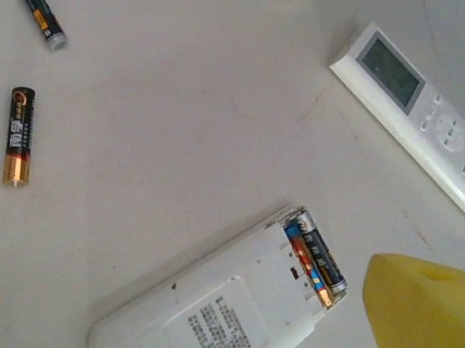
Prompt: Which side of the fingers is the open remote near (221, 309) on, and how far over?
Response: 1.8 cm to the right.

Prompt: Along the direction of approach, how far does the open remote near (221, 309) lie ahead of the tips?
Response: 5.7 cm forward.

